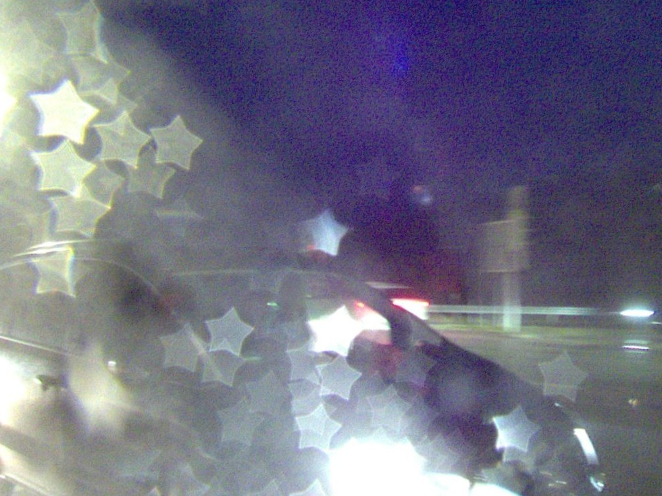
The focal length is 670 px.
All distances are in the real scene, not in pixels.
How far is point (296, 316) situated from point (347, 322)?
1.15 ft

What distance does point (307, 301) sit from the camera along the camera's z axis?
4.58 m

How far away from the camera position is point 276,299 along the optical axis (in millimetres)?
4687

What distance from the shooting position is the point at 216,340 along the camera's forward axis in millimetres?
4907

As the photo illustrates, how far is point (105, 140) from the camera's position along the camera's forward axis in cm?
297

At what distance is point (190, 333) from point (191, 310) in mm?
178

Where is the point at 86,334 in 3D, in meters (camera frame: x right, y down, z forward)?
(-1.94, 0.67, 5.47)

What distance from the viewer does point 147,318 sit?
238 inches

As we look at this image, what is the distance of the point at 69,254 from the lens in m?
3.87

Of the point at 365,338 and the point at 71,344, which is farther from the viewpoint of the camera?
the point at 71,344

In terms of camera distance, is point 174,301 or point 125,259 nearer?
point 125,259

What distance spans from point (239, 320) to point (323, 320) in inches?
23.3

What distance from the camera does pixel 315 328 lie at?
4.64m

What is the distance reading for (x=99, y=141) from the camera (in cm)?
292

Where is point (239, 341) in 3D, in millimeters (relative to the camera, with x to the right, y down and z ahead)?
(-594, 594, 4425)

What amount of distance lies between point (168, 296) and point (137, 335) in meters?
1.10

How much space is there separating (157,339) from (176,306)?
1063 millimetres

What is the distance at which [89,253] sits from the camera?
4147 mm

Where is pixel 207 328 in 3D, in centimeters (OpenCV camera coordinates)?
(-91, 58, 503)

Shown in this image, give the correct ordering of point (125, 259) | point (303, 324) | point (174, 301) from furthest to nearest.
1. point (174, 301)
2. point (303, 324)
3. point (125, 259)

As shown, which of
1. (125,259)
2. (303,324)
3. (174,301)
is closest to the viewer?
(125,259)

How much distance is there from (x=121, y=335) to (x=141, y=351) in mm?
232

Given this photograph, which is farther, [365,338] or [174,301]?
[174,301]
